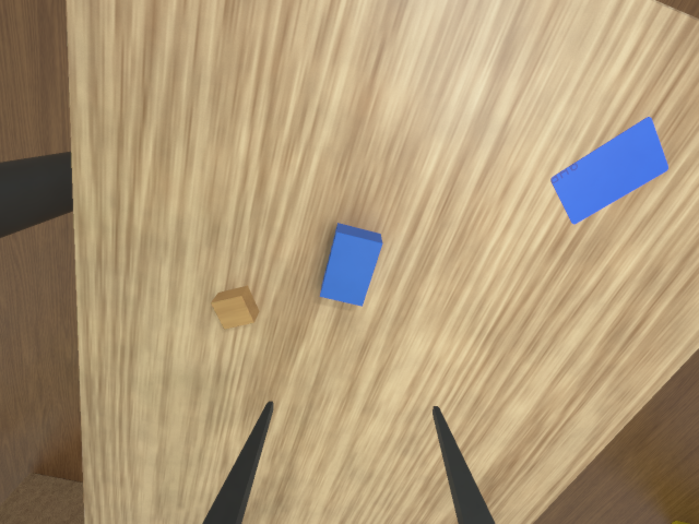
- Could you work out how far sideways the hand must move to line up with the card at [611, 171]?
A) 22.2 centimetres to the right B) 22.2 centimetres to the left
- A
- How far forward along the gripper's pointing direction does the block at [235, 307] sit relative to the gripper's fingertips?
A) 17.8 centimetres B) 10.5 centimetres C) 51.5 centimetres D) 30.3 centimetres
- A
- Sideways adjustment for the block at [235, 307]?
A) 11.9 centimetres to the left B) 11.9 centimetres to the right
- A
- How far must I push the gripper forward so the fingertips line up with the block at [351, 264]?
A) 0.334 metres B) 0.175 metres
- B
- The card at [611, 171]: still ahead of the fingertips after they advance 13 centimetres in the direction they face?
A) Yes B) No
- A
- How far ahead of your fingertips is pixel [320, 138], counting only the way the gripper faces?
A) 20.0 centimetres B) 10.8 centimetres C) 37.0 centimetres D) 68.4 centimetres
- A
